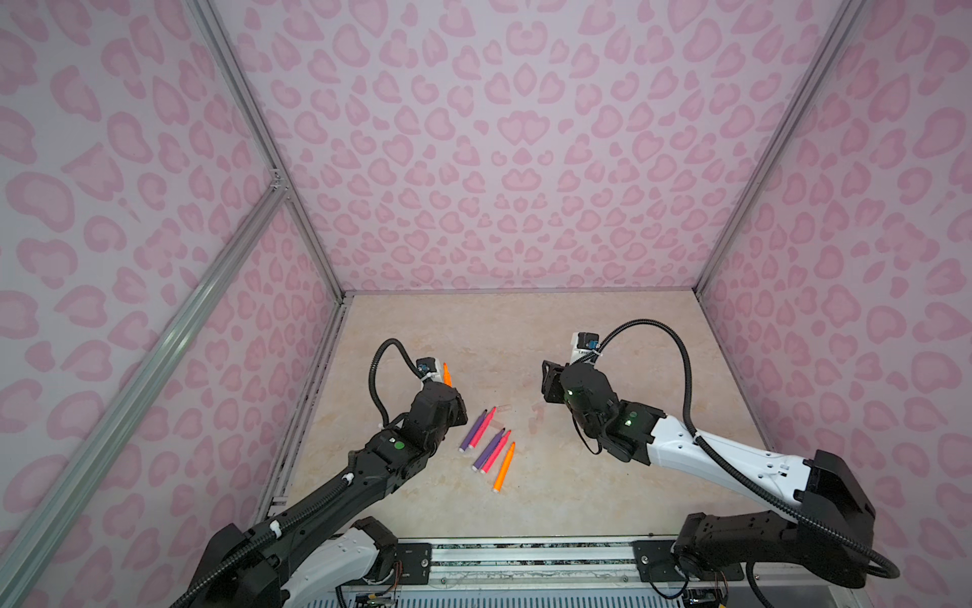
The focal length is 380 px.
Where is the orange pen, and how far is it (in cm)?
(507, 459), 87.9 cm
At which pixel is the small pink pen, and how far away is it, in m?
(479, 433), 0.918 m
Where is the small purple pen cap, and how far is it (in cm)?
(467, 442), 90.5 cm
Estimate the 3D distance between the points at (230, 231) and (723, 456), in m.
0.977
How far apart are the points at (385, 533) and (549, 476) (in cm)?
37.0
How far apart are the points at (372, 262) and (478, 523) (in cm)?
79.7
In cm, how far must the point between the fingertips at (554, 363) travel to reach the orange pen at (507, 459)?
26.1
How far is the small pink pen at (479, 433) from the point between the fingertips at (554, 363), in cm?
27.2
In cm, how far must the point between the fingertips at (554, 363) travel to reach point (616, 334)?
17.7
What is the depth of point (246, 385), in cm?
84.6
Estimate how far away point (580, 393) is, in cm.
58.1
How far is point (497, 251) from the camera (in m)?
1.151
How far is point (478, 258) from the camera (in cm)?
116.9
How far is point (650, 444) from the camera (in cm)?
53.8
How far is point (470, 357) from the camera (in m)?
1.073
